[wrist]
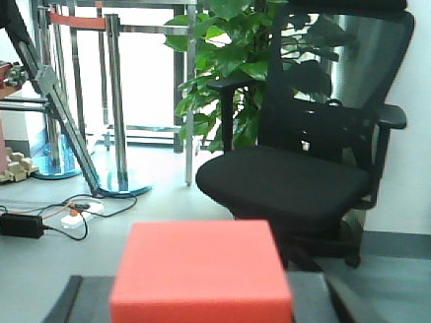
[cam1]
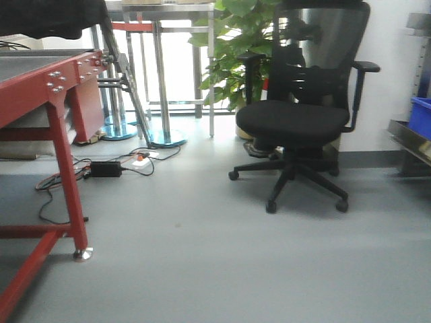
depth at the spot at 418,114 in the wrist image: 178 cm
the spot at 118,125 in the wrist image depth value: 239 cm
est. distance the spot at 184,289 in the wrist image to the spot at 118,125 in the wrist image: 236 cm
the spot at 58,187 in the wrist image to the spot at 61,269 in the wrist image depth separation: 68 cm
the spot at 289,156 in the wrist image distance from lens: 173 cm
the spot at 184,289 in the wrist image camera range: 8 cm
